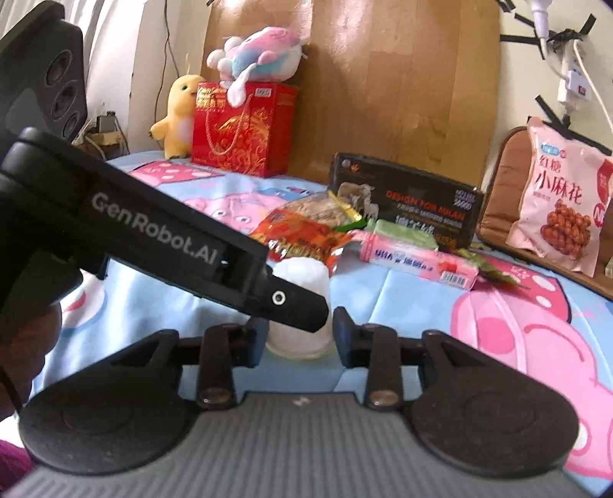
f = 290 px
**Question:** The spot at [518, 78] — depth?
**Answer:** approx. 0.339 metres

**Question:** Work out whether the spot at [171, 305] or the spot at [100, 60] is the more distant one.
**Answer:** the spot at [100, 60]

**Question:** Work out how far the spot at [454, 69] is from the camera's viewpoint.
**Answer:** approx. 0.382 metres

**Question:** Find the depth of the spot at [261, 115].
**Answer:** approx. 0.488 metres

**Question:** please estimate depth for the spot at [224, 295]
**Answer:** approx. 0.084 metres

